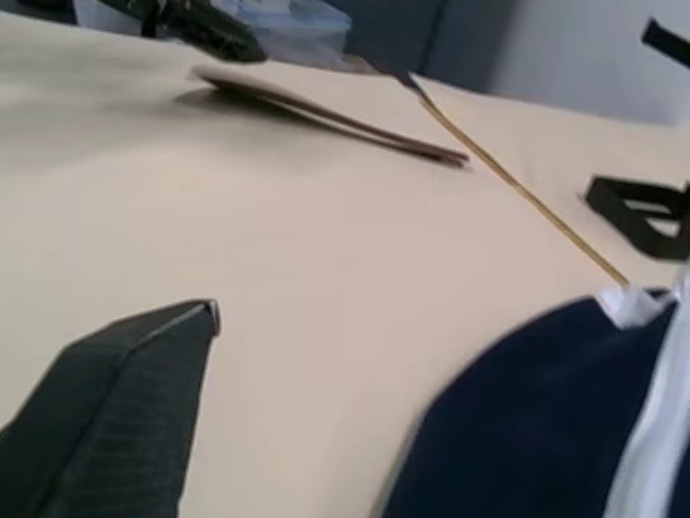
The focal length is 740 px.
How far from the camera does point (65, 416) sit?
6.7 cm

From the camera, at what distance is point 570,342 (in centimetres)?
28.9

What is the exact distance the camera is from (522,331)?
0.991ft

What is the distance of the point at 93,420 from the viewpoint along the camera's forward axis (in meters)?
0.07

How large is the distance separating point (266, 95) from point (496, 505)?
0.36 metres

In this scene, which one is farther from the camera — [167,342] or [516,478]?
[516,478]

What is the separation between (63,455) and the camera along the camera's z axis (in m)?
0.06

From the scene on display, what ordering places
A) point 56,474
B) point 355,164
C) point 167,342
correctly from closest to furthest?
point 56,474 → point 167,342 → point 355,164

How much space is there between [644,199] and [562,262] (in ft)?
0.53

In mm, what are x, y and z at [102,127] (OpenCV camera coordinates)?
(-134, -73, 420)

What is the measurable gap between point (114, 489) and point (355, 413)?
0.20 meters

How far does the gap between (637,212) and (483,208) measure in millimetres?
113

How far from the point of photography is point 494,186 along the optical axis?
515 mm

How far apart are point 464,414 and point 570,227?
0.894 ft

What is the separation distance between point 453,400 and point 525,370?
3.3 cm

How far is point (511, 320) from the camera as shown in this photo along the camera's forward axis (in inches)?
13.88

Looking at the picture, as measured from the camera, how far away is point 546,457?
225 mm

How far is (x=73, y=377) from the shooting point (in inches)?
2.84

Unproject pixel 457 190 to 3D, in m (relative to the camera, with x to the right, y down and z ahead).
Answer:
(0.076, -0.046, 0.489)

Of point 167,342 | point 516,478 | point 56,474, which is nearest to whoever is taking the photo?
point 56,474

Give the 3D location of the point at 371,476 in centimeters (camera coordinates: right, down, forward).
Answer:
(0.9, 7.2, 24.0)

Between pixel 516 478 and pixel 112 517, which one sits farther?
pixel 516 478
